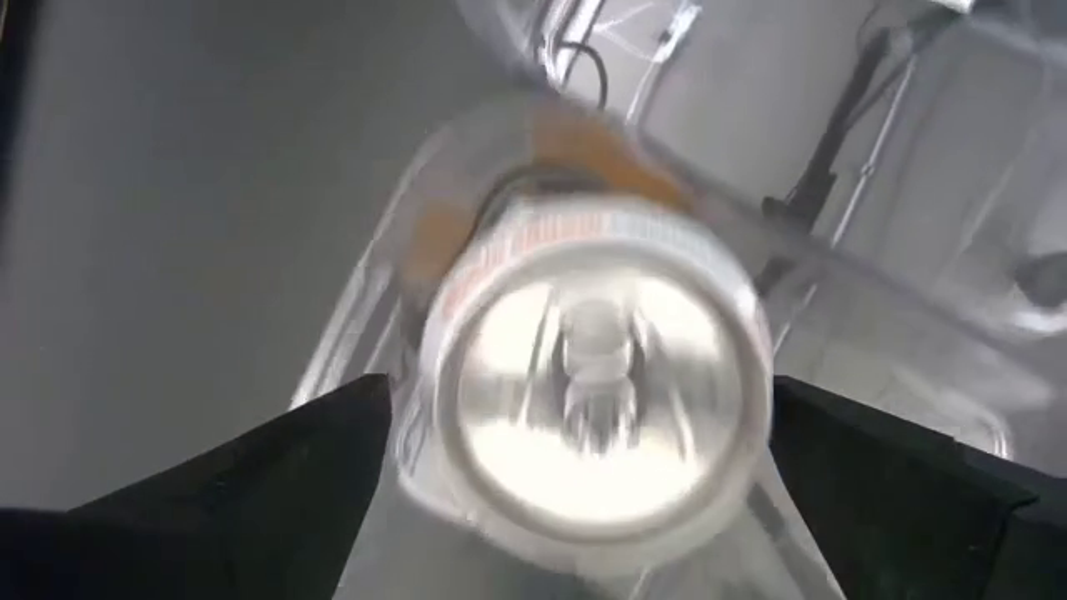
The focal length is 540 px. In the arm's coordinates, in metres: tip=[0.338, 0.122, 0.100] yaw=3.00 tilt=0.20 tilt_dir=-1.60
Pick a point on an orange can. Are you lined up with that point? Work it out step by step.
Orange can: at (587, 384)
Spot straight below the gripper: (587, 399)
Gap right in the image ≈ -0.001 m
Gap up in the image ≈ 0.010 m
Image right, in the arm's axes = (cos(yaw), sin(yaw)) = (cos(3.00), sin(3.00)) = (-0.990, 0.141)
Image up, in the arm's axes = (-sin(yaw), cos(yaw)) = (-0.141, -0.990)
Move = gap right * image right + gap up * image up = -0.001 * (-0.990, 0.141) + 0.010 * (-0.141, -0.990) = (0.000, -0.010) m
Goal = tip + move = (0.338, 0.122) + (0.000, -0.010) = (0.338, 0.112) m
Length of the move = sqrt(0.000^2 + (-0.010)^2) = 0.010 m
Lined up (within 0.02 m)? 0.010 < 0.02, so yes
